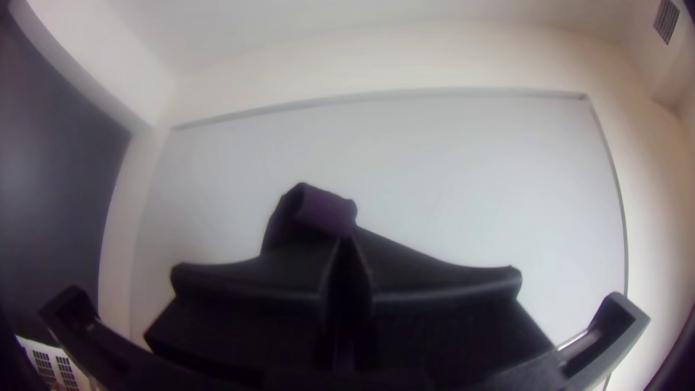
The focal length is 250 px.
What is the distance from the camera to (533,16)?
2.293ft

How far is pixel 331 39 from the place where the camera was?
0.944 m

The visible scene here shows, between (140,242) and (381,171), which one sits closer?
(381,171)

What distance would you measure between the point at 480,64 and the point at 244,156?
87.2 cm

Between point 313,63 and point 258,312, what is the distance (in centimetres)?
96.8

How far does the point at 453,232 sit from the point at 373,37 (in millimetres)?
766

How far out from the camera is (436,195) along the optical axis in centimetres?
58.4

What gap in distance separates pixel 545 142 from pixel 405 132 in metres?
0.431

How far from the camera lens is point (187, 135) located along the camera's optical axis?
0.961 meters

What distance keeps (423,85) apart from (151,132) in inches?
56.68

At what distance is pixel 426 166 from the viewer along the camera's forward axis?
622 mm

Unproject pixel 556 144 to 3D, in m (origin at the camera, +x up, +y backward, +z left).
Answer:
(0.063, -0.538, -0.611)

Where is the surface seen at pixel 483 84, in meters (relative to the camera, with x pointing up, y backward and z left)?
(0.261, -0.681, -0.432)

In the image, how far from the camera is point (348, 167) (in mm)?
679

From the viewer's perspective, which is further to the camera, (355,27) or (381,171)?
(355,27)

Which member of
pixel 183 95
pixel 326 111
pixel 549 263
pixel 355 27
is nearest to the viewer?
pixel 549 263

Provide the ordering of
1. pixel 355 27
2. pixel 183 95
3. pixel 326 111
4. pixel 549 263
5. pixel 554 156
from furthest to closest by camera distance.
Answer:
pixel 183 95
pixel 355 27
pixel 326 111
pixel 554 156
pixel 549 263

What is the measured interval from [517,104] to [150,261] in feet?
4.841

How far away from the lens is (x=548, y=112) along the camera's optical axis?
0.580 m

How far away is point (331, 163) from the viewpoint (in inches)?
27.49

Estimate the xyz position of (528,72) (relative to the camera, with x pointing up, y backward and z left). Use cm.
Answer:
(32.6, -65.4, -63.1)

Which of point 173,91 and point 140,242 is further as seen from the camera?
point 173,91

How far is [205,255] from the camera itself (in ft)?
2.229
